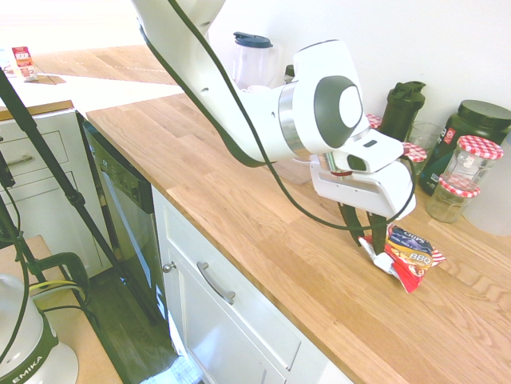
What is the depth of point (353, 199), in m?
0.50
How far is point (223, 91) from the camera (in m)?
0.38
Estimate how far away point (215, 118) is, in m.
0.39
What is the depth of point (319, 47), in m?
0.40
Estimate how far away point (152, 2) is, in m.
0.24
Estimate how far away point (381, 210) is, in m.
0.45
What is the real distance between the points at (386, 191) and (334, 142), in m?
0.11
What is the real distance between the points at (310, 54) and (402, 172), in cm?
19.7
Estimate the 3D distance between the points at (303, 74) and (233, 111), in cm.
9.7
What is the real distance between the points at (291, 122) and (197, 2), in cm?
16.1
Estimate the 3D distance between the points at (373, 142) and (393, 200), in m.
0.08
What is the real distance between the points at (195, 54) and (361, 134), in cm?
25.1
